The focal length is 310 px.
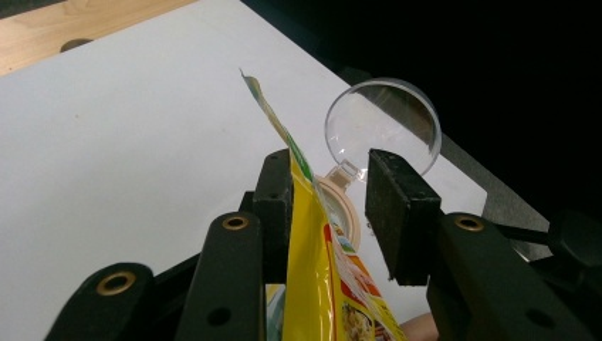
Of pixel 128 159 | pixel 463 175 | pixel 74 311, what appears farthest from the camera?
pixel 463 175

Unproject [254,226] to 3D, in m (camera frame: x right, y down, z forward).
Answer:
(-0.011, 0.013, 0.072)

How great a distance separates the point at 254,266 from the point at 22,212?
28.1cm

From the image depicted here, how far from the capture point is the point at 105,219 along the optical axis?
0.26 meters

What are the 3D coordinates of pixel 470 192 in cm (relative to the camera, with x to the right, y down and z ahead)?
(24.2, 3.1, 43.7)

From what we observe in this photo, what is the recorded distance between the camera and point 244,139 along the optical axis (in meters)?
0.35

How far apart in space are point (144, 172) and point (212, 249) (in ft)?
0.87

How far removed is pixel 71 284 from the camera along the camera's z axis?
23.1 cm

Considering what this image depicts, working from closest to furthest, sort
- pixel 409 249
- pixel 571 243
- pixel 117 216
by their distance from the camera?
pixel 409 249, pixel 117 216, pixel 571 243

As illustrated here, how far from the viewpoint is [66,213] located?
253 millimetres

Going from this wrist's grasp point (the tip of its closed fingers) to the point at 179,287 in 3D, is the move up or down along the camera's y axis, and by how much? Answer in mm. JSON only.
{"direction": "down", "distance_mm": 19}

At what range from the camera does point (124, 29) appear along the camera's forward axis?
1.302 ft

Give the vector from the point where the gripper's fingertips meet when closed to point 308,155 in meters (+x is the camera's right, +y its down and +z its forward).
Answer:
(0.000, -0.026, 0.259)

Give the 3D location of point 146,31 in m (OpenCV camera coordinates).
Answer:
(-0.192, -0.173, 0.382)

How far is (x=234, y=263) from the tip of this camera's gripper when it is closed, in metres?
0.06

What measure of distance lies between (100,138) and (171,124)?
67mm

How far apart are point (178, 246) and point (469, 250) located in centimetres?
25.7

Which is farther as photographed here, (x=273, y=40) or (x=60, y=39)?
(x=273, y=40)

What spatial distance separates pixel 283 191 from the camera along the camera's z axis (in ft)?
0.27

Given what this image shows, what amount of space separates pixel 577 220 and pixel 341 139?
359 millimetres

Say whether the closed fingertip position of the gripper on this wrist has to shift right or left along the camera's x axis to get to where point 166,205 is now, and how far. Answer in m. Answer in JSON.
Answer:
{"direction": "left", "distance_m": 0.134}

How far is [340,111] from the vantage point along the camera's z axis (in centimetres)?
21.2

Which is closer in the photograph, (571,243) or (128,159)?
(128,159)

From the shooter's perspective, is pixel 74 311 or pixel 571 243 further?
pixel 571 243

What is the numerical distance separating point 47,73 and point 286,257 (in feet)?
1.19

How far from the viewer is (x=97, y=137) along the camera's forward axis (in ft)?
0.97

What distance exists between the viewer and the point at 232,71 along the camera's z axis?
39.7 centimetres
